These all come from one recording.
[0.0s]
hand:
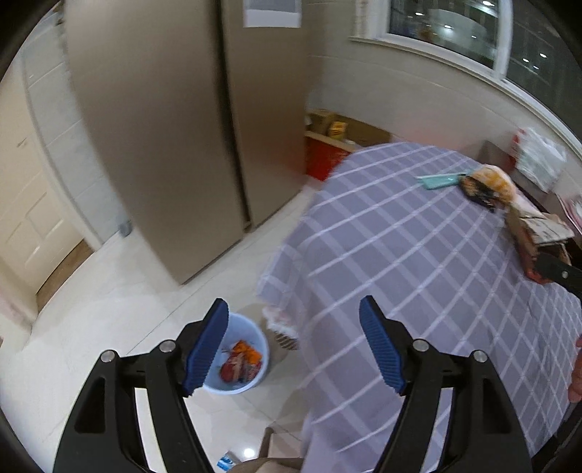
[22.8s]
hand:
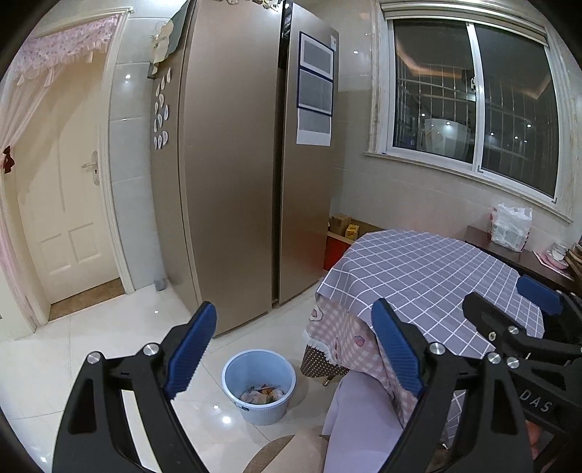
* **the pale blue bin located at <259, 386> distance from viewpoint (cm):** 81.1
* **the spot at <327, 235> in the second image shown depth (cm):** 159.5
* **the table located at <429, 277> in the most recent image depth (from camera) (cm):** 41.8
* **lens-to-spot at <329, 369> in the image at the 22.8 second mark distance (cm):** 59.1
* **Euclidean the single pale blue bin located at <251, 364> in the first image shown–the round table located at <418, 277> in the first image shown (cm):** 72.5
